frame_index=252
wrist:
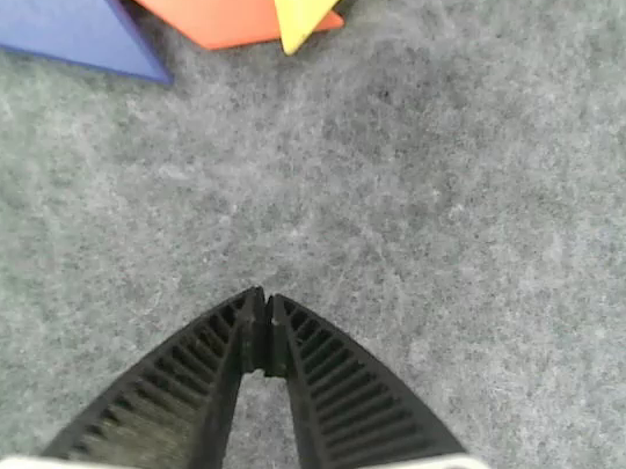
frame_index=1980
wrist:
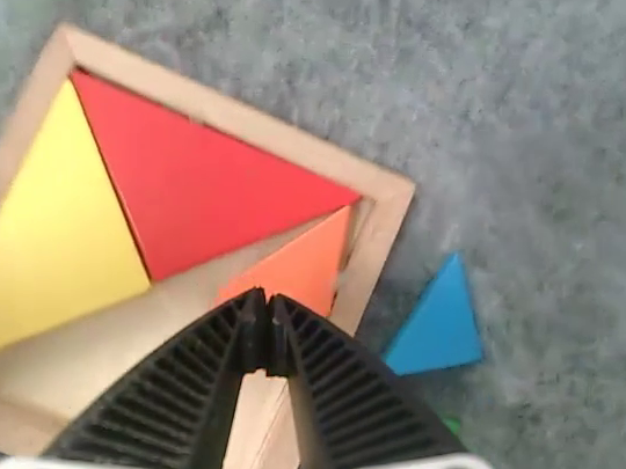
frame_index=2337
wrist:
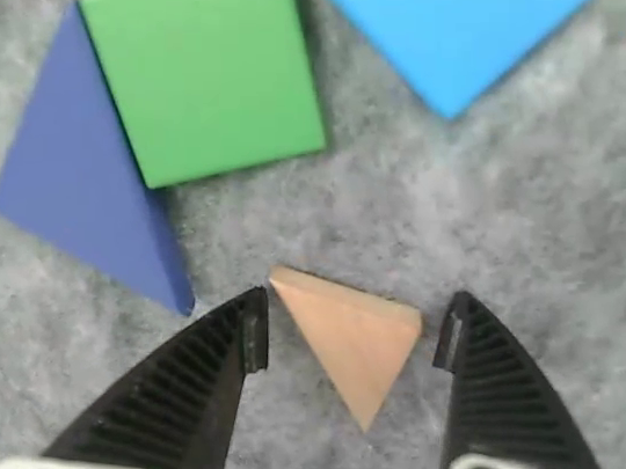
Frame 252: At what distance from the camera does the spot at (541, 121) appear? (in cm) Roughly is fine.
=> 16 cm
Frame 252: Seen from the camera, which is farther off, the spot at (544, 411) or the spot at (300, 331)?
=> The spot at (544, 411)
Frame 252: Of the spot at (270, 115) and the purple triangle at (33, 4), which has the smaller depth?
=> The purple triangle at (33, 4)
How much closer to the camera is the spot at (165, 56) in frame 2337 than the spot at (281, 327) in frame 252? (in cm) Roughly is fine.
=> 2 cm
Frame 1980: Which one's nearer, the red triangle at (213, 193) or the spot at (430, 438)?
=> The spot at (430, 438)
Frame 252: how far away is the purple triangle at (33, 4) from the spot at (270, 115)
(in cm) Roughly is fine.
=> 6 cm
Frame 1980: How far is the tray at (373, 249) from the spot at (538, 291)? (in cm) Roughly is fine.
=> 6 cm
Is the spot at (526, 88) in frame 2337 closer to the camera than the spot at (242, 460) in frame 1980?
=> Yes
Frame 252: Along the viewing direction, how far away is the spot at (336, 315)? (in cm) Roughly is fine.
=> 14 cm
